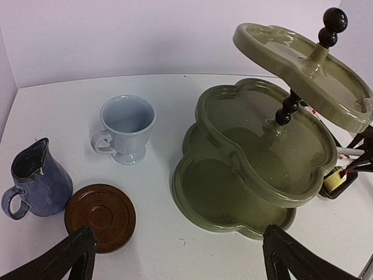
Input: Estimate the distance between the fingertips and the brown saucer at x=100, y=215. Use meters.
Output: ~0.219 meters
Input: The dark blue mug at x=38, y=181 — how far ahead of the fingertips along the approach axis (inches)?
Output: ~4.0 inches
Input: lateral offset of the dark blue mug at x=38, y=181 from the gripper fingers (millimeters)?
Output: Left: 186 millimeters
